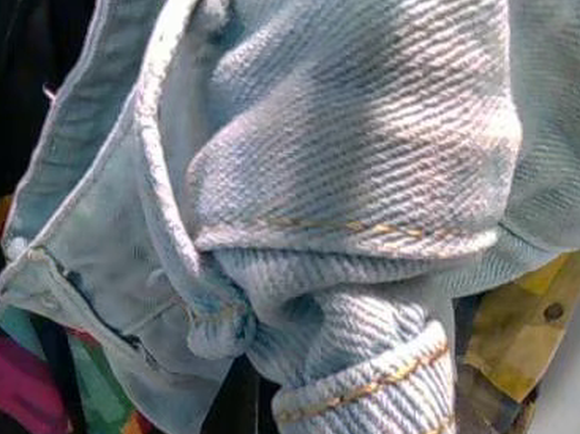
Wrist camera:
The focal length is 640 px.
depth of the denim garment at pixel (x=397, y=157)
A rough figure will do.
roughly 0.06 m
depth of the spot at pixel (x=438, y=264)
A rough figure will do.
roughly 0.06 m
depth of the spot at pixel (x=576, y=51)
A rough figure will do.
roughly 0.07 m
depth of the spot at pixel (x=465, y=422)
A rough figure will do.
roughly 0.07 m
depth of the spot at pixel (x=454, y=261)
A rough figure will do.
roughly 0.06 m
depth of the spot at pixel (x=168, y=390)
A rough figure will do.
roughly 0.13 m
